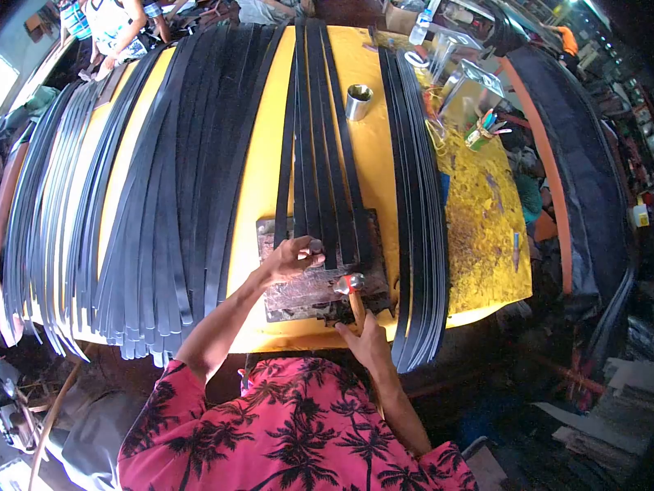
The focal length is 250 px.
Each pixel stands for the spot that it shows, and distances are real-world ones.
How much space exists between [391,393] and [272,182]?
21.91 inches

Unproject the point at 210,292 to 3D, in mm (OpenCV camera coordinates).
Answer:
(-280, 110, 551)

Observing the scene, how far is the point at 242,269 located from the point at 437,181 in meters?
0.59

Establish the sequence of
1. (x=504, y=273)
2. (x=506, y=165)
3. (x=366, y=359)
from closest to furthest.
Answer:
1. (x=366, y=359)
2. (x=504, y=273)
3. (x=506, y=165)

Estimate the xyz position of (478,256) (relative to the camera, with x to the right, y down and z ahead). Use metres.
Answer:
(0.446, 0.026, 0.643)

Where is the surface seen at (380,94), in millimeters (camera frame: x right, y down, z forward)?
(181, -499, 708)

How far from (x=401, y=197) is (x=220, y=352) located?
57.6cm

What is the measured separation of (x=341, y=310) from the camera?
0.58m

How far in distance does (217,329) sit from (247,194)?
0.36 meters

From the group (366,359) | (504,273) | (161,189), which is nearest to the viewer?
(366,359)

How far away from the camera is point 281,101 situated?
2.236 feet

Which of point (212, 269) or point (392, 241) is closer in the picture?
point (212, 269)

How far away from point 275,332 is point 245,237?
0.24m

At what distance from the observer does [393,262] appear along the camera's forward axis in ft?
2.04

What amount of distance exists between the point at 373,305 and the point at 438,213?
0.31 meters

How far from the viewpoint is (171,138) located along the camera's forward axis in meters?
0.57

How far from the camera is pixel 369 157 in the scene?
67.0 centimetres

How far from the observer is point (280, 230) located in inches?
23.01

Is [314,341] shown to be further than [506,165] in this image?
No

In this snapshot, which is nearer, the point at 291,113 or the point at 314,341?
the point at 314,341

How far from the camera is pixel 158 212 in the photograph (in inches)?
20.94

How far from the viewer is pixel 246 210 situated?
0.61 m

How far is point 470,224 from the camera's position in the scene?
0.67 metres
